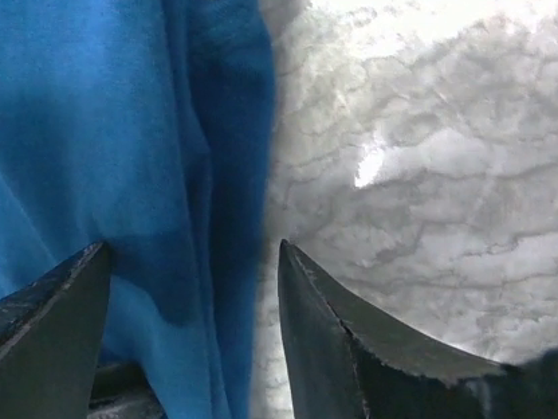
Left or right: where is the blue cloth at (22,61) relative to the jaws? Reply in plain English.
To grasp the blue cloth at (22,61), the jaws have to slide left.
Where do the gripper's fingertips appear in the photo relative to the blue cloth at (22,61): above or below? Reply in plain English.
The gripper's fingertips appear below the blue cloth at (22,61) in the photo.
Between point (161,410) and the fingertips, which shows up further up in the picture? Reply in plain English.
The fingertips are further up in the picture.
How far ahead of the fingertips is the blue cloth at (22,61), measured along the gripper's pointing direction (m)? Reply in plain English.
Along where the gripper points, the separation between its tips and the blue cloth at (22,61) is 0.04 meters.
